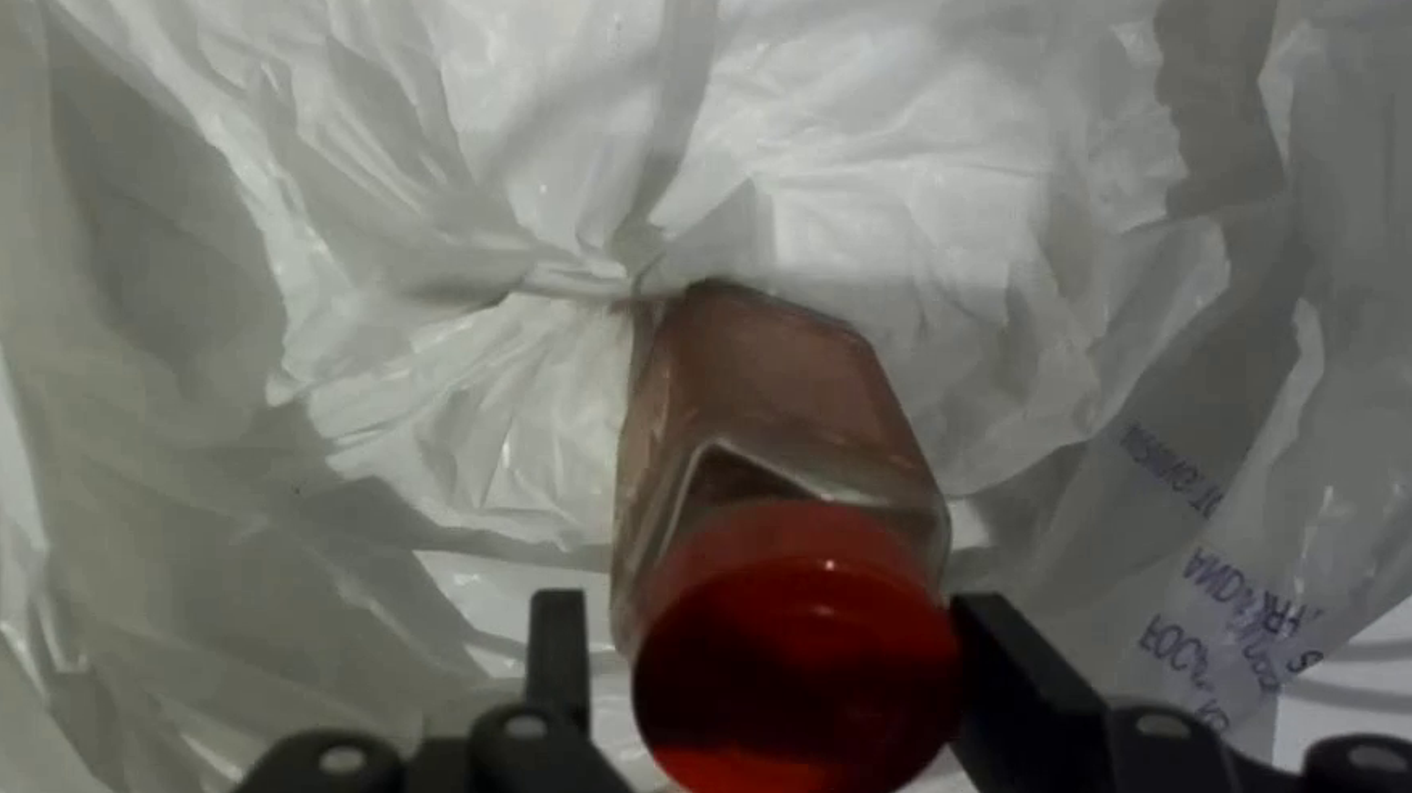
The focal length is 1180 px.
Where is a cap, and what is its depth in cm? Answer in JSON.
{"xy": [797, 640], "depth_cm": 15.2}
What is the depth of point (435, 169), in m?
0.216
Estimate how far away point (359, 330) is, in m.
0.218
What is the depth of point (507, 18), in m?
0.211
